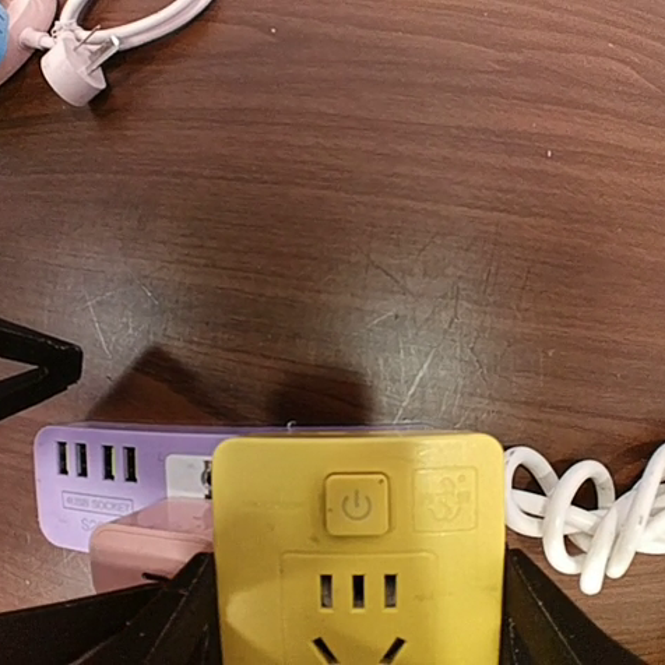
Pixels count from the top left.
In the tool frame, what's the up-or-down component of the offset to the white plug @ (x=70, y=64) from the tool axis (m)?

Target offset 0.131 m up.

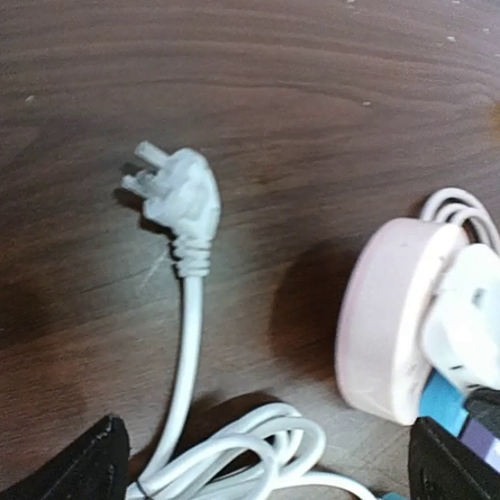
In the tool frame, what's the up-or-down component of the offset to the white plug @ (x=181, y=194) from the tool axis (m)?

Target offset 0.044 m up.

